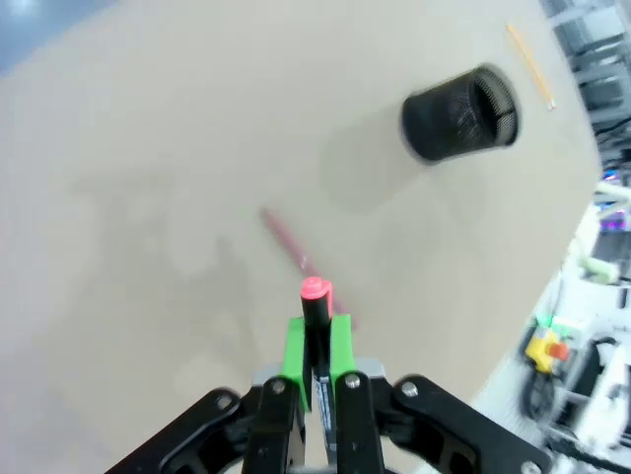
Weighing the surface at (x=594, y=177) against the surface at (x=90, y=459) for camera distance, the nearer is the surface at (x=90, y=459).
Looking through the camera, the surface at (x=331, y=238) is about 0.329 meters away.
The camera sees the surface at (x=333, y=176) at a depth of 0.327 meters.
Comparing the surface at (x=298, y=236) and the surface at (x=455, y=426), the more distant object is the surface at (x=298, y=236).
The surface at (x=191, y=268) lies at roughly 0.273 meters from the camera.
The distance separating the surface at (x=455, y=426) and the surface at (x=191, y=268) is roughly 0.236 meters.
